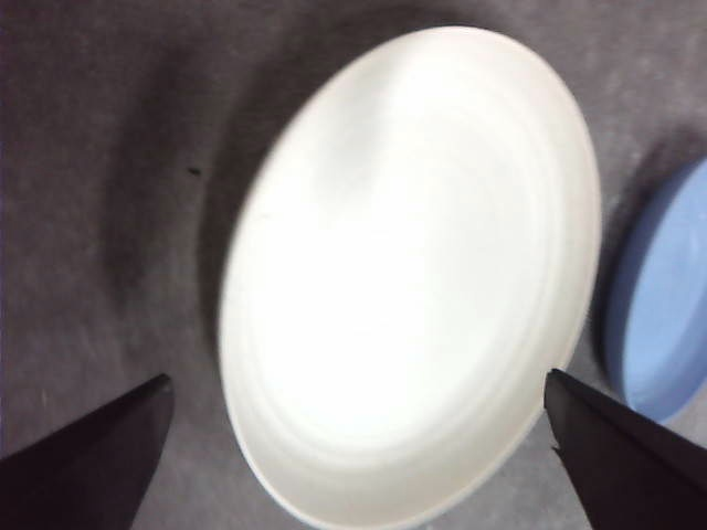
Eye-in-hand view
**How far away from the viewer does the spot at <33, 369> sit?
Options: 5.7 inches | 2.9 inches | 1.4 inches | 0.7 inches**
5.7 inches

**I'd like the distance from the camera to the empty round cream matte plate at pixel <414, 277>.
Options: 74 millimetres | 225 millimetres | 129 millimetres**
225 millimetres

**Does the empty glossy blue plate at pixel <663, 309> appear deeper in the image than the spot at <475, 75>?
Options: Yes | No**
Yes

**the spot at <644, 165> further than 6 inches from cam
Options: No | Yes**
Yes

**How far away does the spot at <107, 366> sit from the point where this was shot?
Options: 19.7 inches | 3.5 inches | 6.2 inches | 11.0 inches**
6.2 inches

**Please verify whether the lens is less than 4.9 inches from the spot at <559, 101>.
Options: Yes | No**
No

